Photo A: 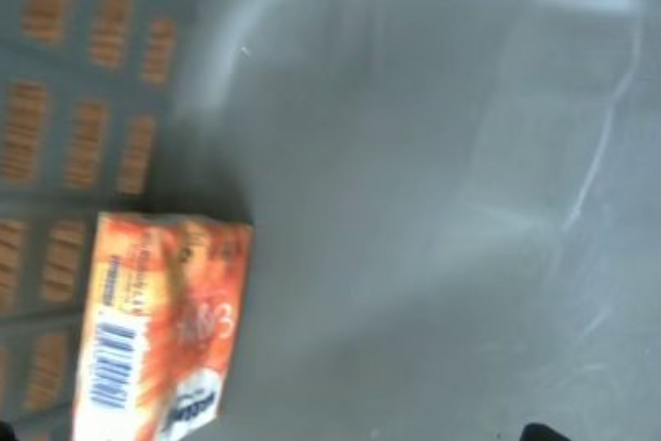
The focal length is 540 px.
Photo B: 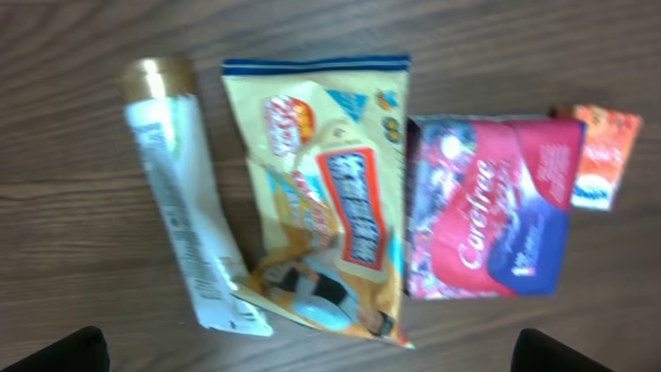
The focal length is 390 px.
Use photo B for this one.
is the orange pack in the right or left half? right
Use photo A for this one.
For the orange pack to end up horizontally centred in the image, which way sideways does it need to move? right
